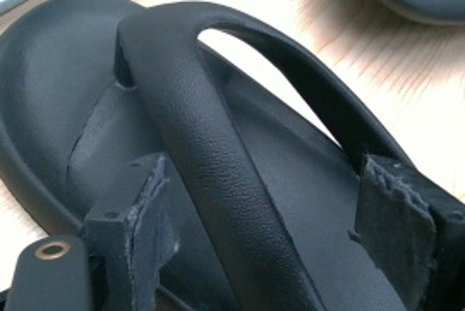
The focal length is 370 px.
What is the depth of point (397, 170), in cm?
9.4
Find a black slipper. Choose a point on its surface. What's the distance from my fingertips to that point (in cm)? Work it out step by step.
Where the fingertips would meet: pixel (259, 183), depth: about 11.2 cm
Black slipper: pixel (107, 91), depth: about 16.7 cm
Forward = object depth - fingertip depth = 16.7 - 11.2 = 5.5 cm
Right of the fingertips: about -6.4 cm
Down from the fingertips: about -4.0 cm
Total distance = sqrt(forward^2 + right^2 + down^2) = sqrt(5.5^2 + (-6.4)^2 + (-4.0)^2) = 9.3 cm
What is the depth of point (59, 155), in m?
0.148
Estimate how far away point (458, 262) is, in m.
0.072
